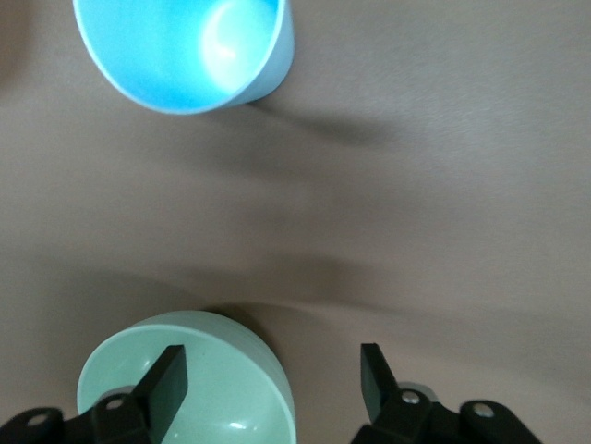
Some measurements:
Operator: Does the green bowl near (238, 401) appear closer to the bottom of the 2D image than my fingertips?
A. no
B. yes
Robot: B. yes
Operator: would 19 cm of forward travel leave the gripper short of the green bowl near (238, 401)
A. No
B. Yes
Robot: A. No
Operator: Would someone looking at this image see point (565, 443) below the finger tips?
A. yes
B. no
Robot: A. yes
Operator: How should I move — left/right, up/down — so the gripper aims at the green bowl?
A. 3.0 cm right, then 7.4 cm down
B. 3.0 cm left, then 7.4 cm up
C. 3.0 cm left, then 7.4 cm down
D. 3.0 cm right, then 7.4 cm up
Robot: C. 3.0 cm left, then 7.4 cm down
